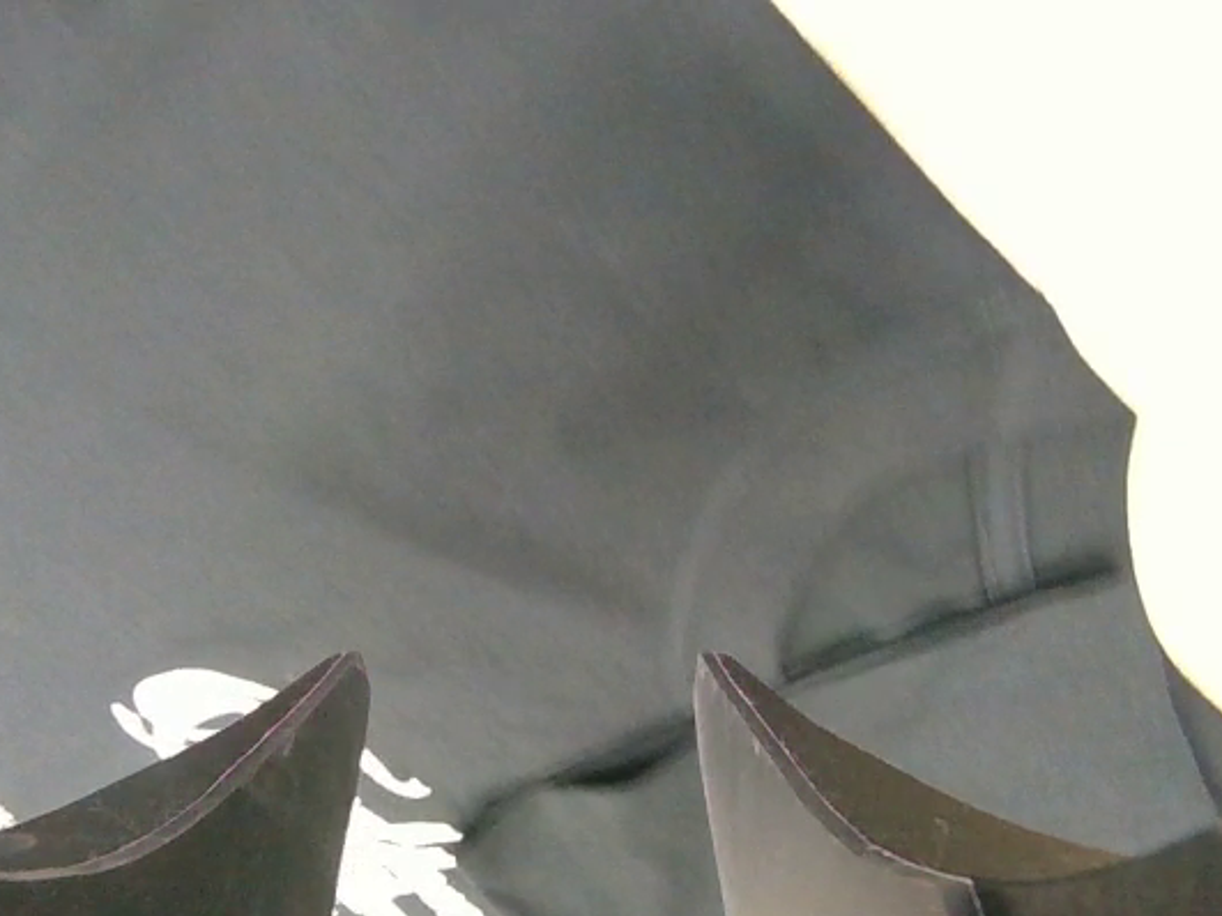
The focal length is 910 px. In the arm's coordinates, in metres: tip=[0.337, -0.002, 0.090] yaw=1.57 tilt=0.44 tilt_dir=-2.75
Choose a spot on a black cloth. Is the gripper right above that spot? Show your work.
Black cloth: pixel (528, 350)
Spot straight below the gripper: (593, 494)
Offset right in the image ~ -0.014 m
Offset up in the image ~ 0.034 m
Image right, in the arm's axes = (cos(yaw), sin(yaw)) = (cos(1.57), sin(1.57)) = (0.001, 1.000)
Image up, in the arm's axes = (-sin(yaw), cos(yaw)) = (-1.000, 0.001)
Move = offset right * image right + offset up * image up = -0.014 * (0.001, 1.000) + 0.034 * (-1.000, 0.001) = (-0.034, -0.014) m
Target = tip + move = (0.337, -0.002) + (-0.034, -0.014) = (0.303, -0.016) m
Length of the move = sqrt((-0.034)**2 + (-0.014)**2) = 0.037 m
Lined up (within 0.02 m)? 0.037 >= 0.02, so no
